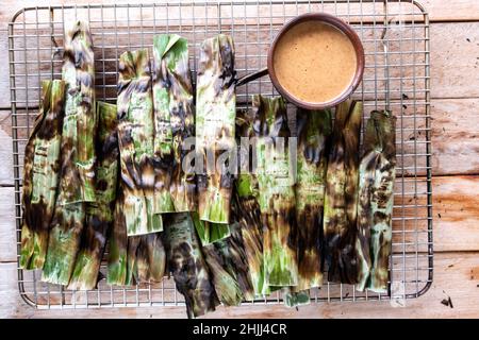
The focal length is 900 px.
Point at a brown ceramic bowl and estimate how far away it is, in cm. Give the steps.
Location: (342, 29)
Edges: (293, 103), (343, 21)
Apparent size = √((343 − 293)² + (103 − 21)²) = 96 px
Actual size ≈ 9.6 cm
Distance from the camera = focal length × actual size ÷ apparent size = 900 × 9.6 ÷ 96 = 90.0 cm
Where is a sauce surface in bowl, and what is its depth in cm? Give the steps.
Location: (314, 62)
Edges: (278, 40), (350, 82)
Apparent size = √((350 − 278)² + (82 − 40)²) = 83 px
Actual size ≈ 8.4 cm
Distance from the camera = focal length × actual size ÷ apparent size = 900 × 8.4 ÷ 83 = 91.1 cm
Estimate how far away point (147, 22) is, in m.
0.998
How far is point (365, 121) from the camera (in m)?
0.991
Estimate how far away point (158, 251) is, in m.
0.954
